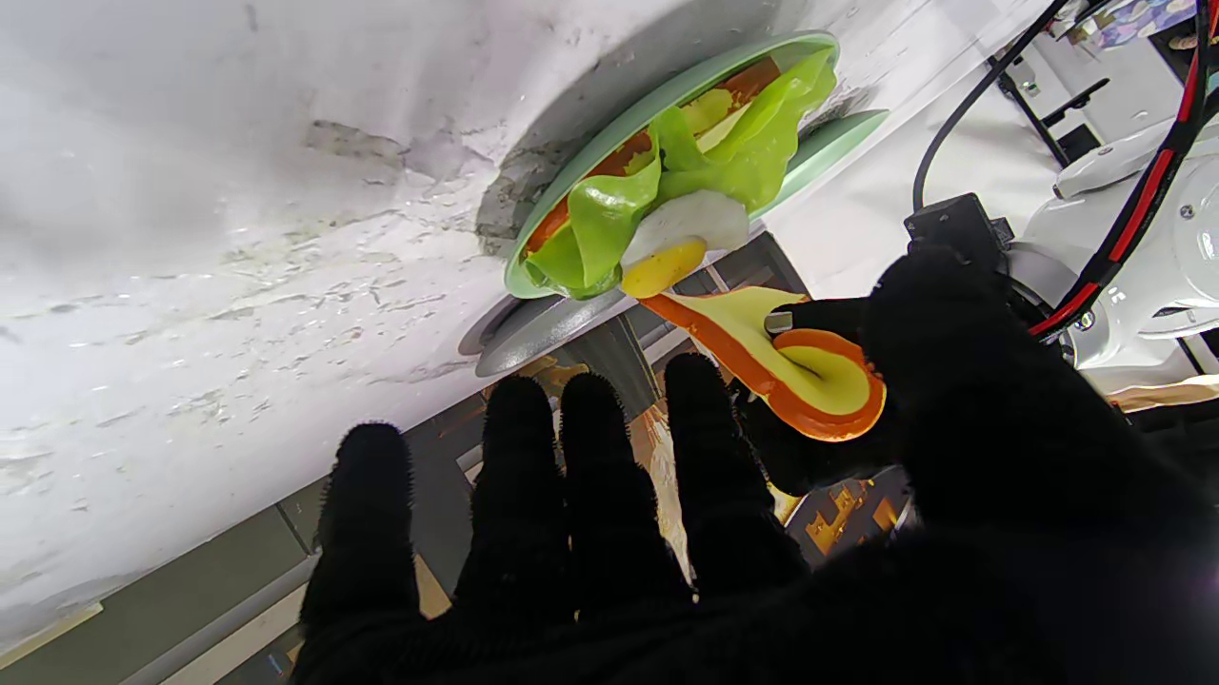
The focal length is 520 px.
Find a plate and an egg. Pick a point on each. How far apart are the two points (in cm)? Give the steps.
Plate: at (709, 72), depth ≈ 17.1 cm
Egg: at (696, 225), depth ≈ 22.5 cm
Offset in the image plane ≈ 3.9 cm
Depth offset = 22.5 - 17.1 = 5.4 cm
Total distance = √(offset in the image plane² + depth offset²) = √(3.9² + 5.4²) = 6.7 cm
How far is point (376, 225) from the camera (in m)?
0.162
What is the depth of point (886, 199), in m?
1.794
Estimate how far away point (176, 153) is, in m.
0.096
